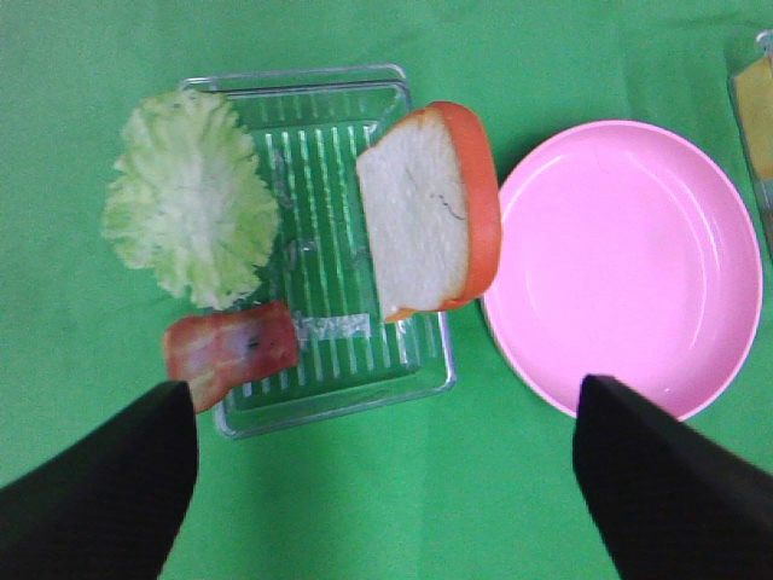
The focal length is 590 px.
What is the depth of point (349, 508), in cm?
36.7
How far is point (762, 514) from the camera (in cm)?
7.1
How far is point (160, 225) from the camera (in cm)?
29.6
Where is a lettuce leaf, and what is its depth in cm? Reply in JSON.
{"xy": [191, 214], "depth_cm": 31.1}
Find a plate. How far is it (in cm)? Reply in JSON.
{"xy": [629, 278], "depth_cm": 42.8}
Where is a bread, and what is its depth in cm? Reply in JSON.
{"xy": [428, 175], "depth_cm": 29.3}
